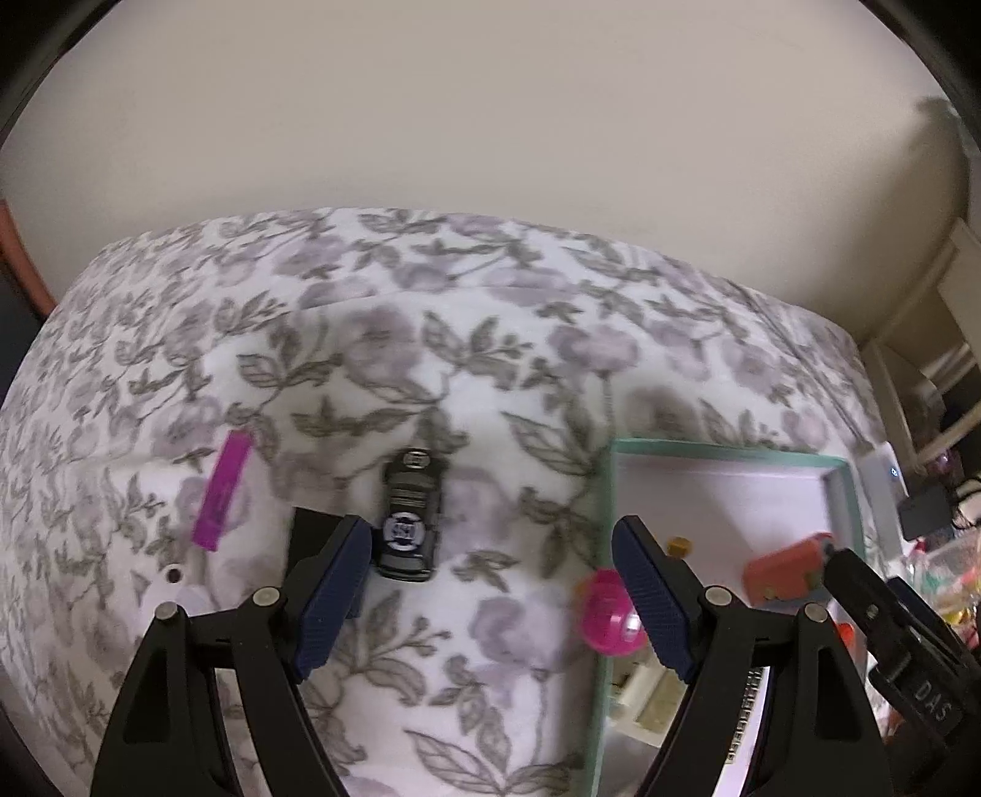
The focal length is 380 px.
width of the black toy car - 2.6 cm
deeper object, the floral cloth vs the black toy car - the floral cloth
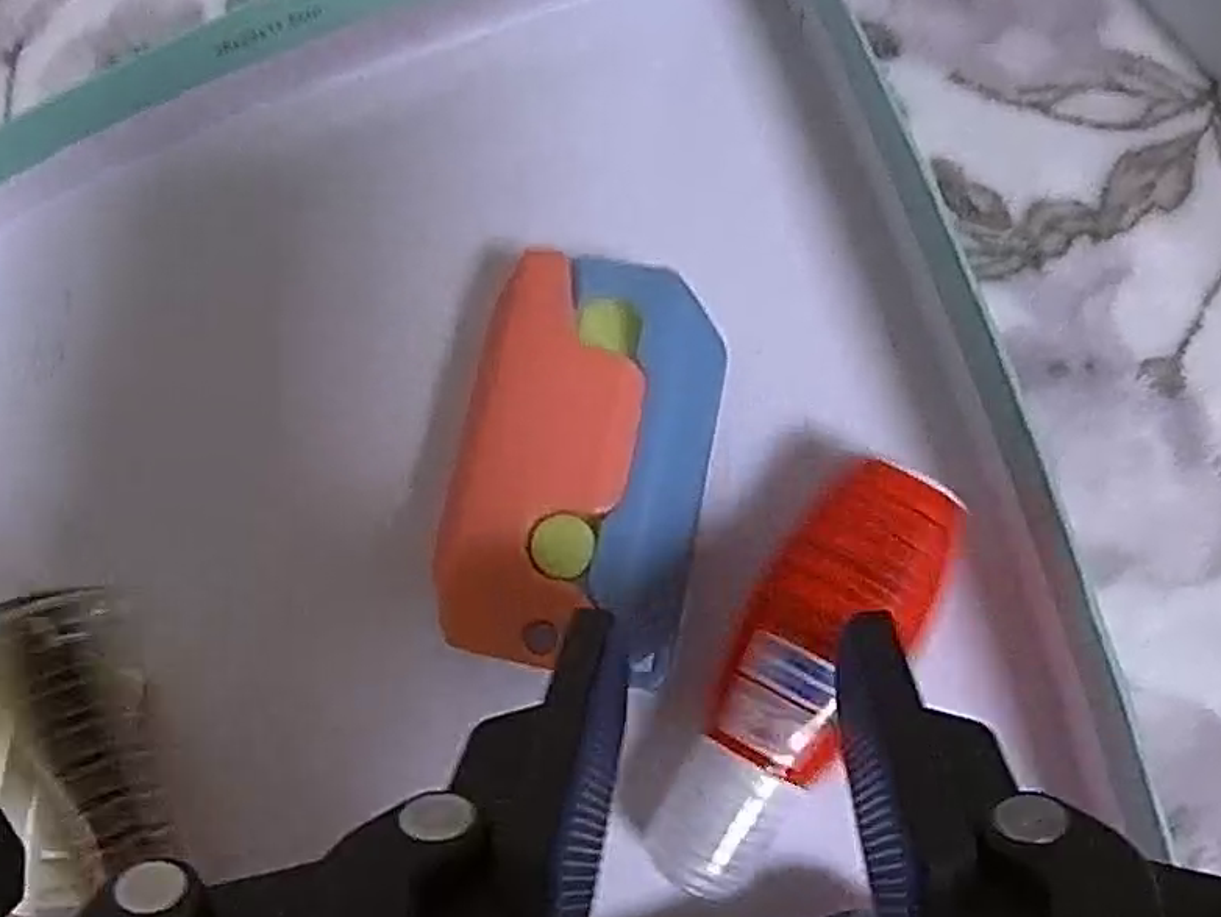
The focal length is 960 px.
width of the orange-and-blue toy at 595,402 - 4.0 cm
